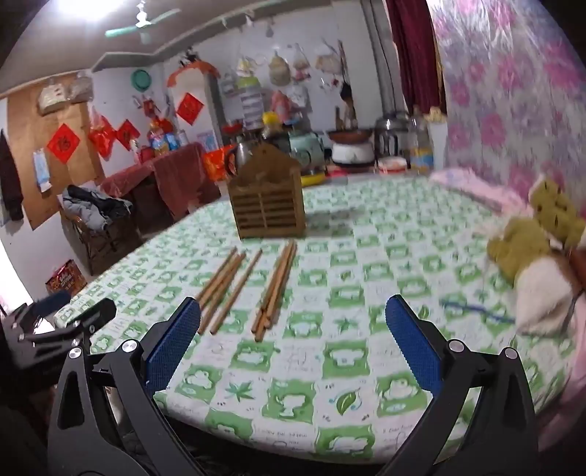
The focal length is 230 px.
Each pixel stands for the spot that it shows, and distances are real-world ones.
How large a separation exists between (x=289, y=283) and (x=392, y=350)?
0.627ft

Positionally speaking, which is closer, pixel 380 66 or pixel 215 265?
pixel 215 265

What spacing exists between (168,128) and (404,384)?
2.321 m

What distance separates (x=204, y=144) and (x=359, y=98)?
1.800 m

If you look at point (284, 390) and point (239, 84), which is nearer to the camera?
point (284, 390)

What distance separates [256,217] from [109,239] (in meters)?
2.301

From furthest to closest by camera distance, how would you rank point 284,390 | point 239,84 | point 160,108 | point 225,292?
point 160,108
point 239,84
point 225,292
point 284,390

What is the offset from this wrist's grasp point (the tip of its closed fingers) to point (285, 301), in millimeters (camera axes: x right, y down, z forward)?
(-12, 59, 183)

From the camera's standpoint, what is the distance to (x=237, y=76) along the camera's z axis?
220.8cm

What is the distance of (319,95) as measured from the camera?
2.229 meters

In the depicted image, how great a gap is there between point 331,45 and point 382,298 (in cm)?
278.0

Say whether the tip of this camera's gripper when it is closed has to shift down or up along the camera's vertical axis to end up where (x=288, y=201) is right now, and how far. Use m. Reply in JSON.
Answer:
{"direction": "up", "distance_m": 0.100}

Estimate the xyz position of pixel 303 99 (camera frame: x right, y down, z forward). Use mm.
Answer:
(117, -1538, 2244)

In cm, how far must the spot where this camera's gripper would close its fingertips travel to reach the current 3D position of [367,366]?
14.1

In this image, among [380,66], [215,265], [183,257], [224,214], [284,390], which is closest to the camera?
[284,390]

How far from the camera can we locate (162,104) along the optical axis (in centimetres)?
242.6

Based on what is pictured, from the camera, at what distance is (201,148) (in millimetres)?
2146

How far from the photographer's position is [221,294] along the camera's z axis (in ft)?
1.094

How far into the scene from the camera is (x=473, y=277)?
29.3 centimetres

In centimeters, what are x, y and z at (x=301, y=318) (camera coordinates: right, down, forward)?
(1.1, 10.9, 27.9)

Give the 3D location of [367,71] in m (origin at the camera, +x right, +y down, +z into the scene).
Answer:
(0.790, -1.735, 1.856)

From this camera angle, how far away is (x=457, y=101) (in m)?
0.536

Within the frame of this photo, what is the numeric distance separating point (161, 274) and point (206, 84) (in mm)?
2625

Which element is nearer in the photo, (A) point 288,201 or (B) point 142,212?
(A) point 288,201

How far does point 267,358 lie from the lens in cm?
21.8

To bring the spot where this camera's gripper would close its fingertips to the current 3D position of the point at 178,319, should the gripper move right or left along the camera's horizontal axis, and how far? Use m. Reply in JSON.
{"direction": "left", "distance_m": 0.052}

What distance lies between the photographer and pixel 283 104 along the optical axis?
213.3 centimetres
